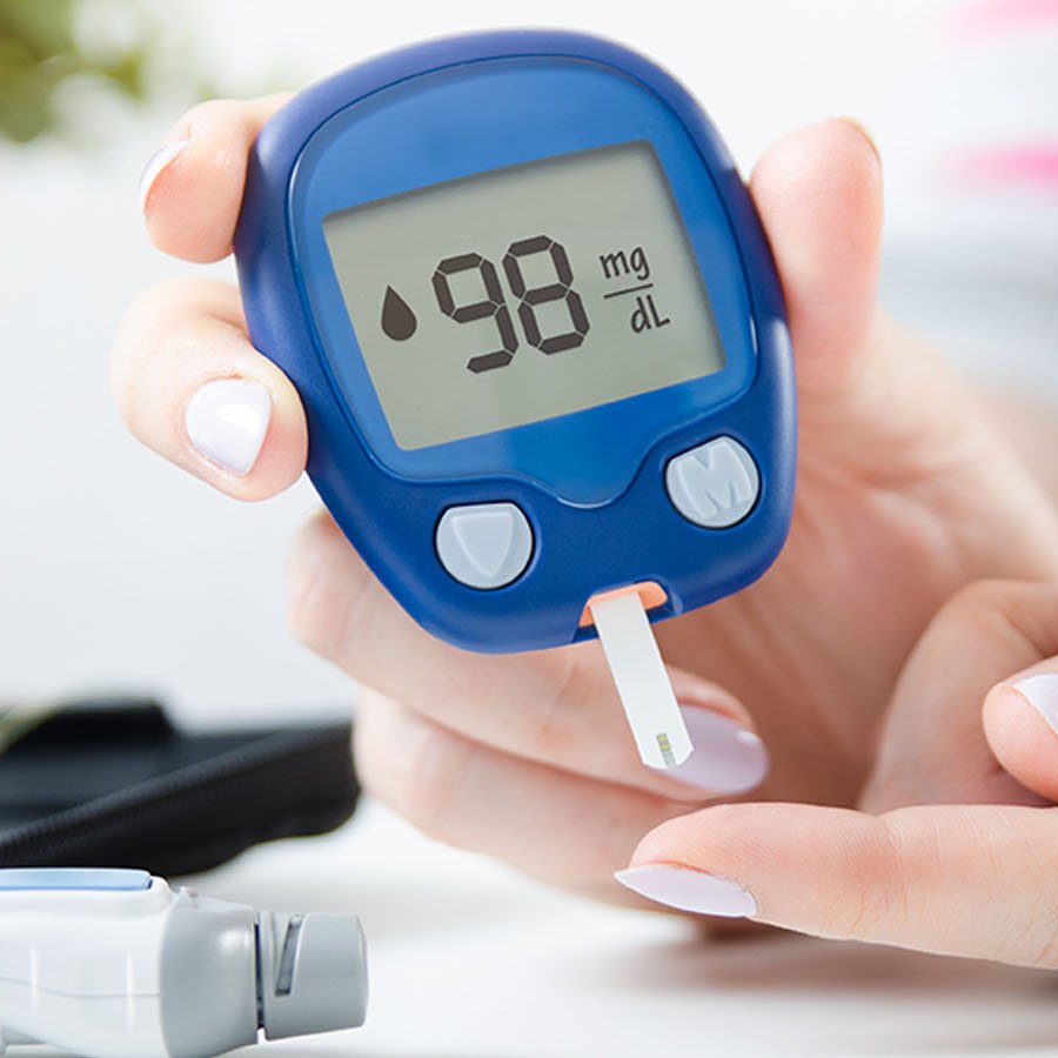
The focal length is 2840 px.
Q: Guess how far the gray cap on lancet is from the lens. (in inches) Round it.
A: 14
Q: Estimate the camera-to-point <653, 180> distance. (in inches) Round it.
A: 15
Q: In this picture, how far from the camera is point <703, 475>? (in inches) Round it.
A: 15
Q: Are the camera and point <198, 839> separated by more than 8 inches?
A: Yep.
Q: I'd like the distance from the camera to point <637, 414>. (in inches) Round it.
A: 15
